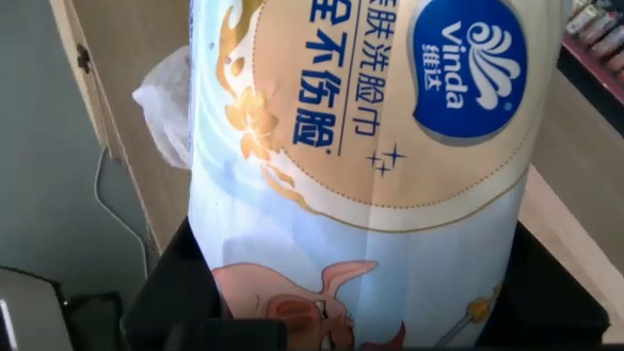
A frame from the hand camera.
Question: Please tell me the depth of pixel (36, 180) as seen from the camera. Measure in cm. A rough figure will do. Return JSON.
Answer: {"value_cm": 106}

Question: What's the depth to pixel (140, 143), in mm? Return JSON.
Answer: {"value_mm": 499}

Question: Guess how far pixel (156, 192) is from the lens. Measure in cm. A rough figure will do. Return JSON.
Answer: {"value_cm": 47}

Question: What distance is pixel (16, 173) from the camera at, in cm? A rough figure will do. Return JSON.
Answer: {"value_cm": 105}

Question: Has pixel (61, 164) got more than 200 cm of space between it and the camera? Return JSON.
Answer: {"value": false}

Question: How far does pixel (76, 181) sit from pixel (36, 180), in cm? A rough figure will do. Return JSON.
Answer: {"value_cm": 10}

